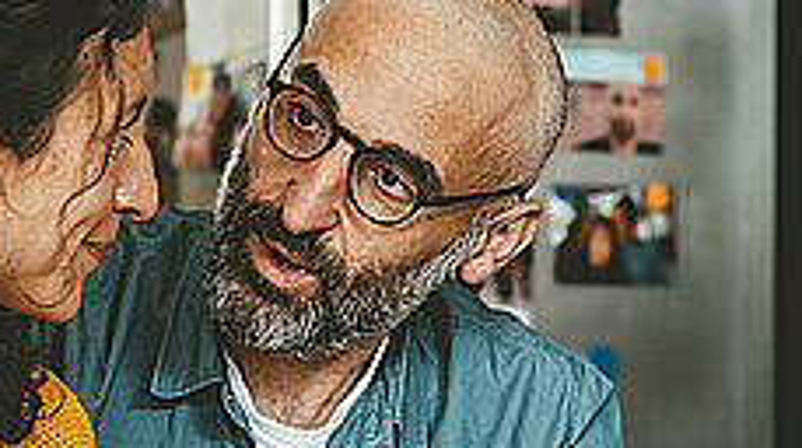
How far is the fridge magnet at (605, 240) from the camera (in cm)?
332.1
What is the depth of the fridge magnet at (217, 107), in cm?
330.1
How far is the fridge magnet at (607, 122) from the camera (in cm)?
331.6
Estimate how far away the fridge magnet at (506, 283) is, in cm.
327.7
